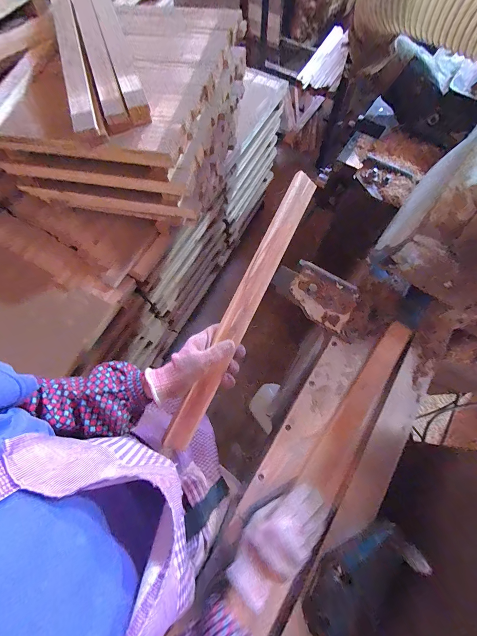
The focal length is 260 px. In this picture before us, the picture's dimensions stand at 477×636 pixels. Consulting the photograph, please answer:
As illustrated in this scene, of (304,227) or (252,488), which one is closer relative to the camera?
(252,488)

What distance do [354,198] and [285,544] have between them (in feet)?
2.921

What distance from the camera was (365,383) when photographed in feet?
1.696

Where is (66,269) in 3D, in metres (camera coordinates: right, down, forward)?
(-0.532, -0.148, 0.791)

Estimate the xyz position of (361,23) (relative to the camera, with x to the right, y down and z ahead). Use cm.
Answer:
(27.2, -65.0, 56.5)

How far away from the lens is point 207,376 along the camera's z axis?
0.401 m

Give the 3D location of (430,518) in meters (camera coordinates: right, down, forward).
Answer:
(0.347, 0.363, 0.462)

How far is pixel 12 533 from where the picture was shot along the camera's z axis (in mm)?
162

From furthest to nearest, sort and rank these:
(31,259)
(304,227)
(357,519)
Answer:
(304,227), (31,259), (357,519)

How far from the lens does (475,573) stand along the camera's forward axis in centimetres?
35.5

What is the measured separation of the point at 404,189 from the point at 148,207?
0.667m

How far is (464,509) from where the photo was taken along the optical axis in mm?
414

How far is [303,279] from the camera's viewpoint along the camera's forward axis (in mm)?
584

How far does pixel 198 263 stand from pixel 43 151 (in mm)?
608

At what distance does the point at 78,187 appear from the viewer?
2.172ft

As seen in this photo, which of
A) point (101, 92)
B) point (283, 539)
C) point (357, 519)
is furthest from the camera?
point (101, 92)

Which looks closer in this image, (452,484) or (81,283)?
(452,484)

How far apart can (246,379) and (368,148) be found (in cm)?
108.1

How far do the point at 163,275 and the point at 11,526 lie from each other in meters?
0.774

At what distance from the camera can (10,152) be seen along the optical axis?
603 mm

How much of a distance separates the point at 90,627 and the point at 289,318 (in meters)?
1.226

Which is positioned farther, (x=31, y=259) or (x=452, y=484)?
(x=31, y=259)

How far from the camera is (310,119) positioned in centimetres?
169.7
